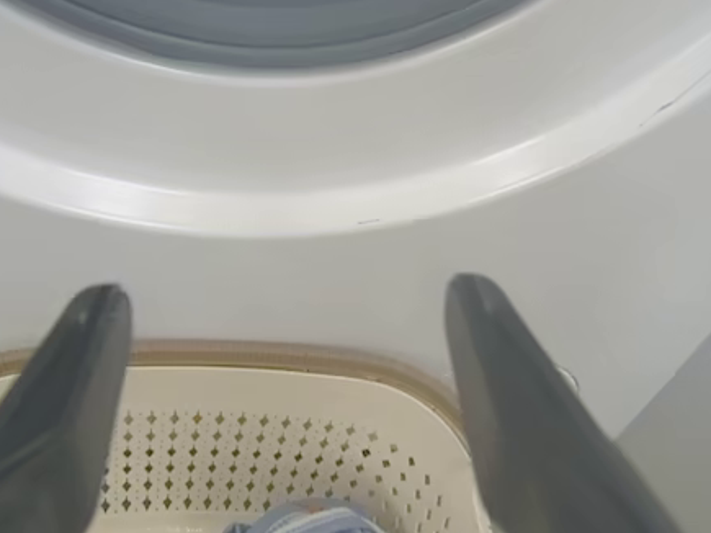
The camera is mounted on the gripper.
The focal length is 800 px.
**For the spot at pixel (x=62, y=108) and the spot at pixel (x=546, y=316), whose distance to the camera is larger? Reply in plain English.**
Between the spot at pixel (x=62, y=108) and the spot at pixel (x=546, y=316), the more distant from the lens is the spot at pixel (x=546, y=316).

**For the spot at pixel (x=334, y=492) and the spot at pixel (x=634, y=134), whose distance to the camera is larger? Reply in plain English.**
Between the spot at pixel (x=334, y=492) and the spot at pixel (x=634, y=134), the more distant from the lens is the spot at pixel (x=334, y=492).

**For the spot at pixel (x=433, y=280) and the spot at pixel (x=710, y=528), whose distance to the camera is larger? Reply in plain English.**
Between the spot at pixel (x=433, y=280) and the spot at pixel (x=710, y=528), the more distant from the lens is the spot at pixel (x=710, y=528).

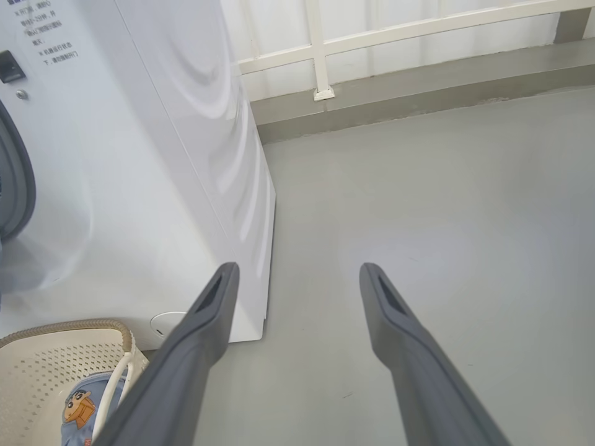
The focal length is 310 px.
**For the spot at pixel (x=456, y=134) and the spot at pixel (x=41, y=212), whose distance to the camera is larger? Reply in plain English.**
Between the spot at pixel (x=456, y=134) and the spot at pixel (x=41, y=212), the more distant from the lens is the spot at pixel (x=456, y=134).

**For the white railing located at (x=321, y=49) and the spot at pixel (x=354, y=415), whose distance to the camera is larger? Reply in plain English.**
Between the white railing located at (x=321, y=49) and the spot at pixel (x=354, y=415), the more distant from the lens is the white railing located at (x=321, y=49).

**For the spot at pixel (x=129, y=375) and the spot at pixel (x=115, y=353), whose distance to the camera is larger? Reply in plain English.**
Between the spot at pixel (x=129, y=375) and the spot at pixel (x=115, y=353), the more distant from the lens is the spot at pixel (x=115, y=353).

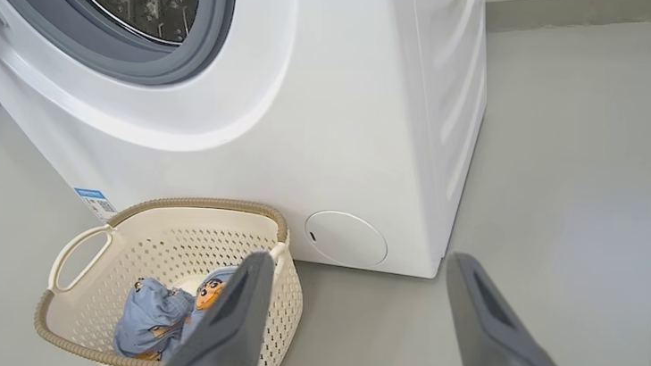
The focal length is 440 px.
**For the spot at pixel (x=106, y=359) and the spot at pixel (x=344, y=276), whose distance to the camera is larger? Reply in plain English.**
Between the spot at pixel (x=106, y=359) and the spot at pixel (x=344, y=276), the more distant from the lens is the spot at pixel (x=344, y=276).

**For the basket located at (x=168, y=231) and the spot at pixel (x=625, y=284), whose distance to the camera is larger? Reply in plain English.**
Between the basket located at (x=168, y=231) and the spot at pixel (x=625, y=284), the more distant from the lens is the basket located at (x=168, y=231).

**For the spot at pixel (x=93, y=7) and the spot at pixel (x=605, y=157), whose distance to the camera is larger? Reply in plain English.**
Between the spot at pixel (x=93, y=7) and the spot at pixel (x=605, y=157), the more distant from the lens is the spot at pixel (x=605, y=157).

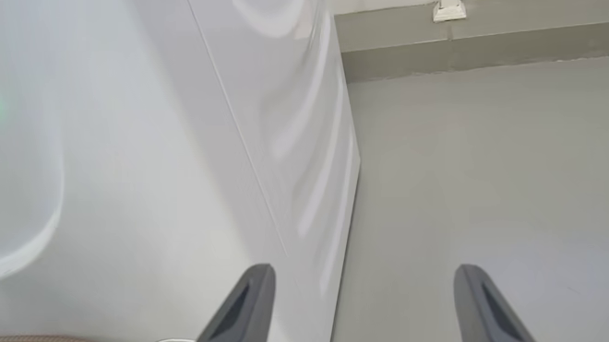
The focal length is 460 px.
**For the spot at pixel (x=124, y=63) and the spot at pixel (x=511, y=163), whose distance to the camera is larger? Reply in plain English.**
Between the spot at pixel (x=124, y=63) and the spot at pixel (x=511, y=163), the more distant from the lens is the spot at pixel (x=511, y=163).

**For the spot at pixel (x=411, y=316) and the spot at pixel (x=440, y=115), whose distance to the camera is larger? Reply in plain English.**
Between the spot at pixel (x=411, y=316) and the spot at pixel (x=440, y=115), the more distant from the lens is the spot at pixel (x=440, y=115).

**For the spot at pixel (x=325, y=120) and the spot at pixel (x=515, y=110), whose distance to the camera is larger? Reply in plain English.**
Between the spot at pixel (x=325, y=120) and the spot at pixel (x=515, y=110), the more distant from the lens is the spot at pixel (x=515, y=110).

